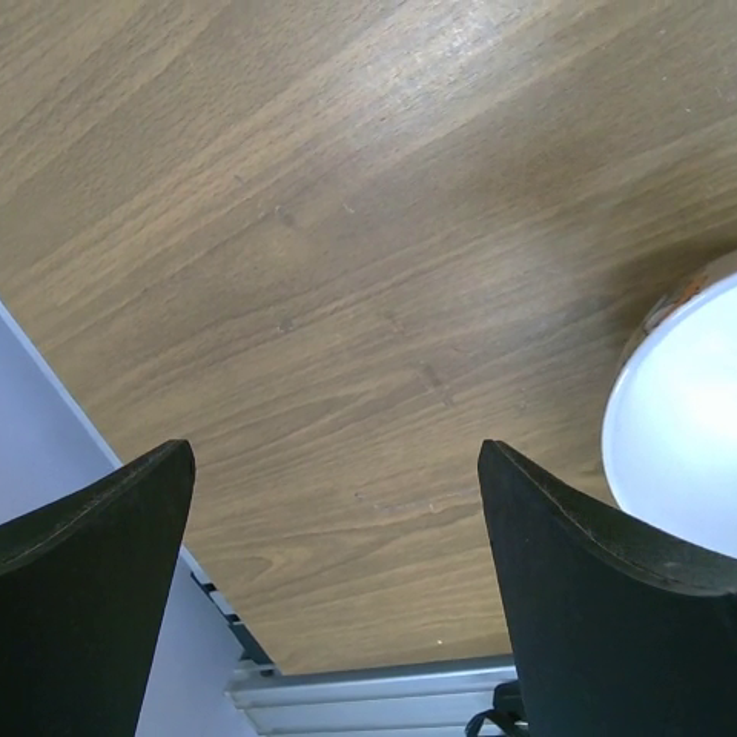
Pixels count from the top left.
Give me the depth of the white bowl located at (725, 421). Tell me briefly.
Roughly 22.2 cm.
The white bowl is on the left or the right of the end effector? Tell me briefly.
Easy: right.
